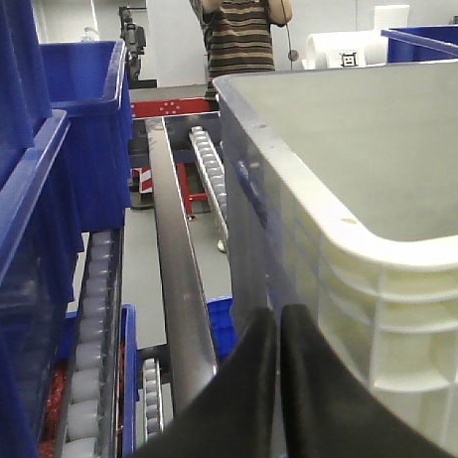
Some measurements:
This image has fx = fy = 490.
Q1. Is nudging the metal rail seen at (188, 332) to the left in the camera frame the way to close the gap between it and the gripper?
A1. no

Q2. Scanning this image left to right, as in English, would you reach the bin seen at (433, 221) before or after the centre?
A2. after

